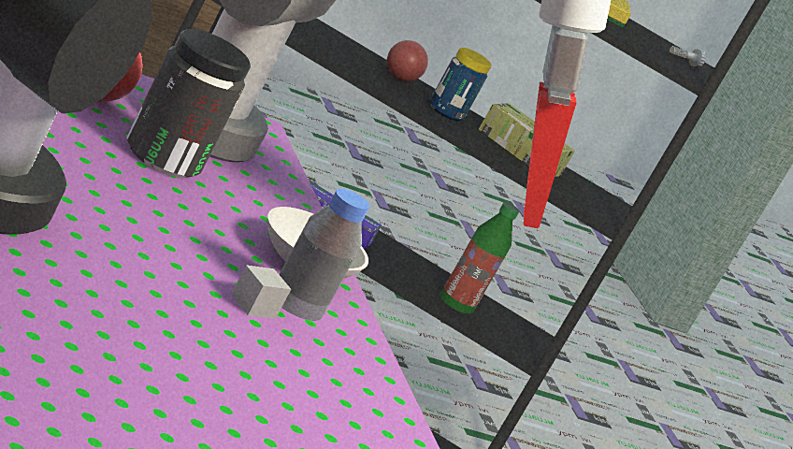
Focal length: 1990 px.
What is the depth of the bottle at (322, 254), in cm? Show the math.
Real size ~ 11.0 cm
Edge pixels: (290, 313), (356, 193)
Apparent size = sqrt((356 - 290)**2 + (313 - 193)**2) = 137 px
Distance = focal length * real size / apparent size = 1990 * 11.0 / 137 = 159.8 cm
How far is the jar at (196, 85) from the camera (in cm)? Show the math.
Real size ~ 12.8 cm
Edge pixels: (155, 169), (221, 38)
Apparent size = sqrt((221 - 155)**2 + (169 - 38)**2) = 147 px
Distance = focal length * real size / apparent size = 1990 * 12.8 / 147 = 173.3 cm
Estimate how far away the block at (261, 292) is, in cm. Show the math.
Real size ~ 4.0 cm
Edge pixels: (238, 280), (283, 303)
Apparent size = sqrt((283 - 238)**2 + (303 - 280)**2) = 51 px
Distance = focal length * real size / apparent size = 1990 * 4.0 / 51 = 156.1 cm
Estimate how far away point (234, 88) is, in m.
1.71
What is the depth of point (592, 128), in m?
5.18
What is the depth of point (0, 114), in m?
1.46
